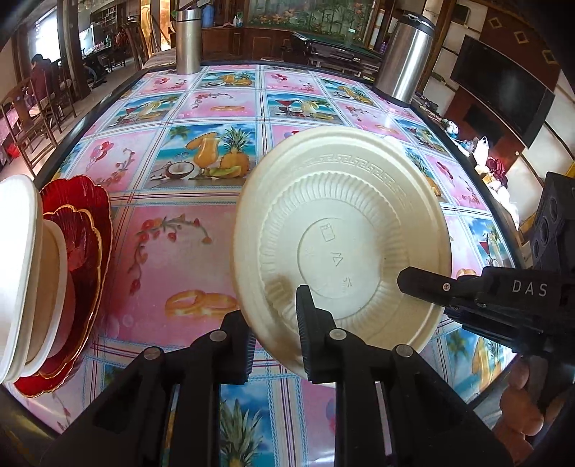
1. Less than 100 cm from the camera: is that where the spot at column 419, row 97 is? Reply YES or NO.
NO
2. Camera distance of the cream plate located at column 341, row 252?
Approximately 16.2 cm
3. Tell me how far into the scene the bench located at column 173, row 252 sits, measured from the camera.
Approximately 16.6 cm
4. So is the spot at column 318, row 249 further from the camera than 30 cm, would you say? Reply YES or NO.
NO
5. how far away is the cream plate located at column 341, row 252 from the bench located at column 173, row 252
Approximately 13.3 cm
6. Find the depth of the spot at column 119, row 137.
Approximately 24.7 cm
